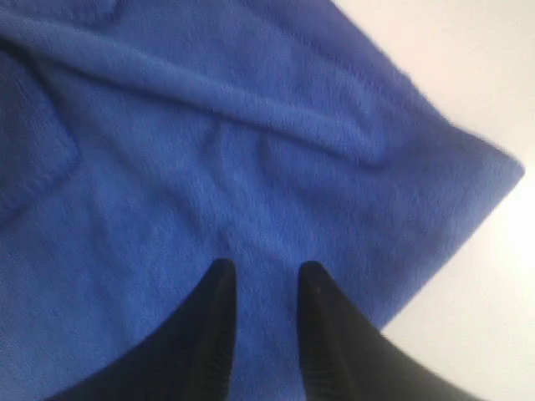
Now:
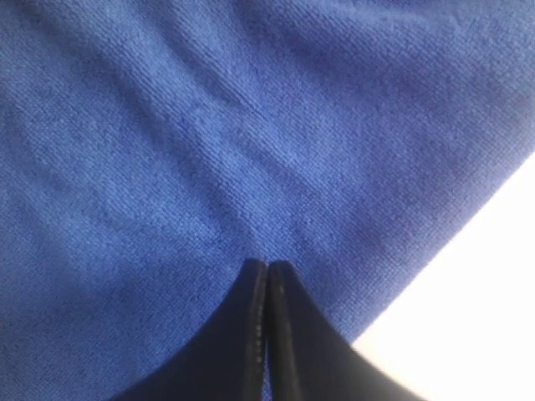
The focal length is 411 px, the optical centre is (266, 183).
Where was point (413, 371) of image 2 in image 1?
out of view
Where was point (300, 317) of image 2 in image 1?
on the gripper
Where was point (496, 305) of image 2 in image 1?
out of view
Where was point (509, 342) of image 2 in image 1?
out of view
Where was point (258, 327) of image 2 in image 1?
on the gripper
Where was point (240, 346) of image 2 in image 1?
on the gripper
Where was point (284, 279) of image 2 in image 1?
on the gripper
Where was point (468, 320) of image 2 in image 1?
out of view
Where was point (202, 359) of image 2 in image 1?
on the gripper
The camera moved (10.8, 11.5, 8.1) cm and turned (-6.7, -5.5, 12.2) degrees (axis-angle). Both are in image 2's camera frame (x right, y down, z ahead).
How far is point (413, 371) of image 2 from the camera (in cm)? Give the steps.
Match in image 1: out of view, so can't triangulate
Depth by eye ≈ 15.2 cm
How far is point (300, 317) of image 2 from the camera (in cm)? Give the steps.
Match in image 1: it moves with the camera, so can't triangulate
Depth by eye ≈ 8.6 cm
